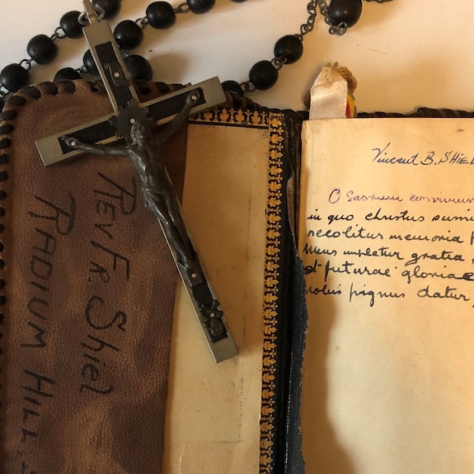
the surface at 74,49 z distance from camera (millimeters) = 302
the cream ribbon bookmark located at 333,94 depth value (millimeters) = 282
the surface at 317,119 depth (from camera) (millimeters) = 282
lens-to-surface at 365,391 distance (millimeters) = 274
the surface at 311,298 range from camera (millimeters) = 279
